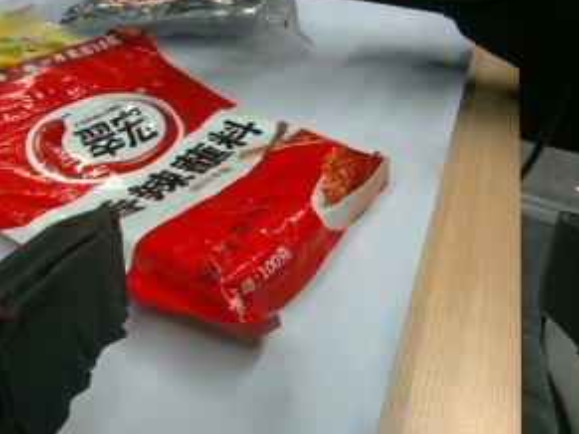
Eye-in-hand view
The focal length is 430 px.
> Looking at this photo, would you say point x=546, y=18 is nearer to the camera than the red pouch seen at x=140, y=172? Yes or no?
No.
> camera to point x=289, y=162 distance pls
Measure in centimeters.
20.5 cm.
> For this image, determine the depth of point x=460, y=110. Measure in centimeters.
33.9 cm.
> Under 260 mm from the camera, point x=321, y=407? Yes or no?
Yes.
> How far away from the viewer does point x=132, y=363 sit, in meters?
0.149 m.
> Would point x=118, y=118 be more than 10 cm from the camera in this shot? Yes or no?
Yes.
